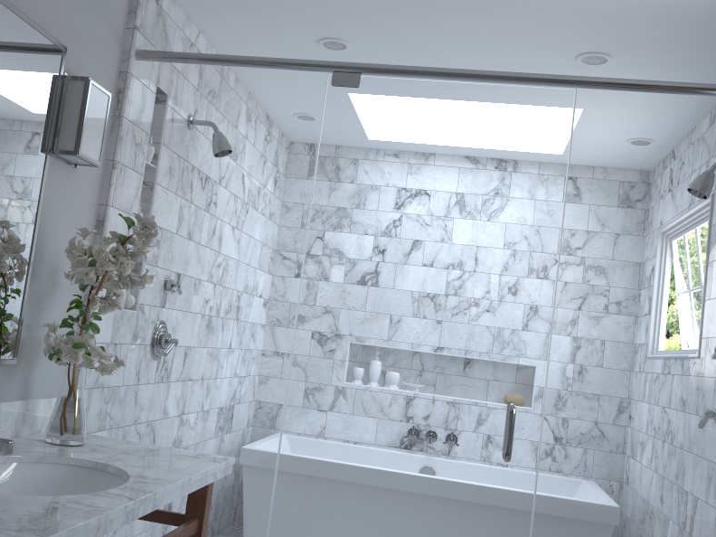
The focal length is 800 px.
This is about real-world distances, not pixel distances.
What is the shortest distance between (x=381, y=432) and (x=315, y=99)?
10.2ft

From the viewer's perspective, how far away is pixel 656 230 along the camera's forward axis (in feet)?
23.6

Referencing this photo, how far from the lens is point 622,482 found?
252 inches

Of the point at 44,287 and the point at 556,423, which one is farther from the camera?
the point at 556,423

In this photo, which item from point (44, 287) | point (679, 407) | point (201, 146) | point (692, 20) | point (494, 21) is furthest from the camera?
point (201, 146)

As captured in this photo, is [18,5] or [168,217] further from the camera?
[168,217]

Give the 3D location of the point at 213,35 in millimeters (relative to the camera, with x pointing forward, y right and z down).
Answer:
(3499, -634, -1024)

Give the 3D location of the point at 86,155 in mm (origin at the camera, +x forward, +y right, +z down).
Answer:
(2491, -857, -358)

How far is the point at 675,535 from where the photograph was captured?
209 inches

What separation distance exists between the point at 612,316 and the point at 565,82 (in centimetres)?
471

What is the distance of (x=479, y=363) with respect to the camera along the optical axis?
6.81 m

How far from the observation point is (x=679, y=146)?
729cm

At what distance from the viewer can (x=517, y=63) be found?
3.43 metres

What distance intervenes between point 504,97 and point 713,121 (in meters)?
1.75

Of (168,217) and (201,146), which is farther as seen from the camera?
(201,146)

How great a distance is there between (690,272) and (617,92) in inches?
64.1

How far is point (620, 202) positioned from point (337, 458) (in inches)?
140

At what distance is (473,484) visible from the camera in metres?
5.54

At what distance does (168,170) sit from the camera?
6.45 metres

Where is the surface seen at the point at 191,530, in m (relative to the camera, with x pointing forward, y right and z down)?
(2.34, -0.49, 0.77)

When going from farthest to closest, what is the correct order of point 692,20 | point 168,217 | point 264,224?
1. point 264,224
2. point 168,217
3. point 692,20

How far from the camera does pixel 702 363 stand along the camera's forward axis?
5.72 meters

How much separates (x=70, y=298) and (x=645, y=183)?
6252mm
